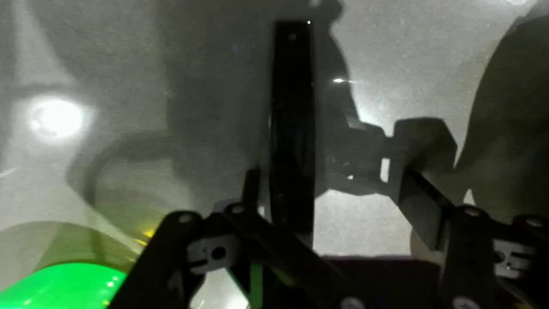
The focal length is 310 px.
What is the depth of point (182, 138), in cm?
15.2
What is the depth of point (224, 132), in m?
0.151
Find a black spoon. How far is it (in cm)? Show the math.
Position in the image: (292, 119)
Edge pixels: (269, 132), (315, 133)
Size in the image = sqrt((315 - 269)**2 + (133 - 132)**2) = 46 px
Actual size ~ 2.1 cm
Distance = focal length * actual size / size in the image = 310 * 2.1 / 46 = 14.2 cm
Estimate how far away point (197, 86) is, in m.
0.144
